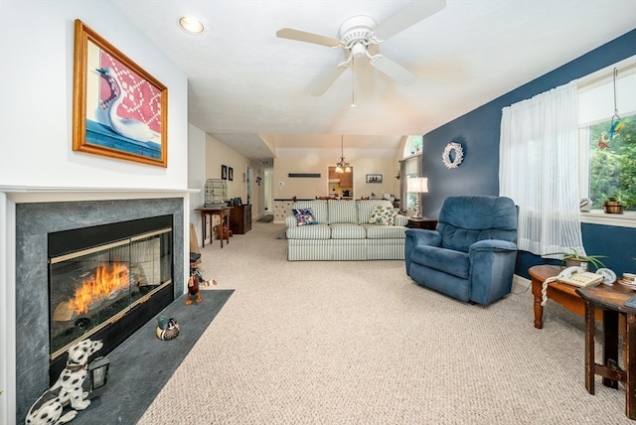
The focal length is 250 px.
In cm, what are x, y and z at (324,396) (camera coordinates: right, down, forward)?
(3, 98, 130)

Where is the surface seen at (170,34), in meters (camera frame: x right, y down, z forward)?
(-1.17, -1.42, 1.95)

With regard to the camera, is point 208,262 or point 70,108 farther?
point 208,262

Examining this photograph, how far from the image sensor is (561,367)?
1525mm

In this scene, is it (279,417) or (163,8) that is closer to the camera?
(279,417)

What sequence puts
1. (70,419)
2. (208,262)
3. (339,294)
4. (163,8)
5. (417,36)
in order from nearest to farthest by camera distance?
1. (70,419)
2. (163,8)
3. (417,36)
4. (339,294)
5. (208,262)

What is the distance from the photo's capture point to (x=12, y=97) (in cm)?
106

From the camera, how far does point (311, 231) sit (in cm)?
408

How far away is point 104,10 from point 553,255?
14.4ft

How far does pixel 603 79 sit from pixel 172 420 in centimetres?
409

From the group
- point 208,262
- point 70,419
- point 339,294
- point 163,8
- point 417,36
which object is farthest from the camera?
point 208,262

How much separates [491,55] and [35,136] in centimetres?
336

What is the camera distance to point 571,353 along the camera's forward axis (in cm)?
167

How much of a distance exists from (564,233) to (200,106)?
15.4ft

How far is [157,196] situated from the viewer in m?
2.12

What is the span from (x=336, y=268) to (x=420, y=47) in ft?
9.22

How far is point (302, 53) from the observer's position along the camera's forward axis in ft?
7.27

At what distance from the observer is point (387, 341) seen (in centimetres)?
181

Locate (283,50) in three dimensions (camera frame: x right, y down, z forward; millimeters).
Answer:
(-302, -1433, 2164)

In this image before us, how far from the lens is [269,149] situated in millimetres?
7480

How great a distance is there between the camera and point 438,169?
188 inches

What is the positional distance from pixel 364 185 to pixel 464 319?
7336 mm

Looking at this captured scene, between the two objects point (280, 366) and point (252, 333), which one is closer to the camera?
point (280, 366)
